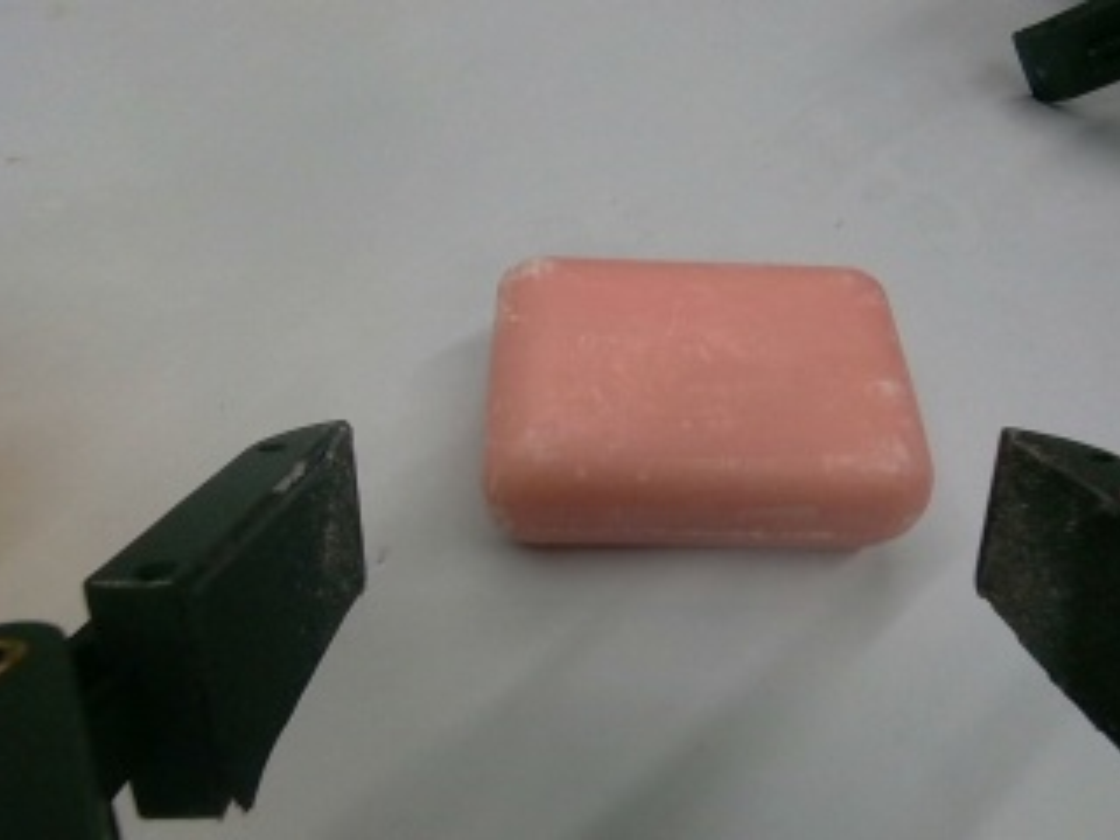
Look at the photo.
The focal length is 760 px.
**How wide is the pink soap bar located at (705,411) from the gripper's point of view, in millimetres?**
73 mm or so.

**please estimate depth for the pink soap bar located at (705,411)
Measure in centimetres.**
Approximately 12.7 cm.

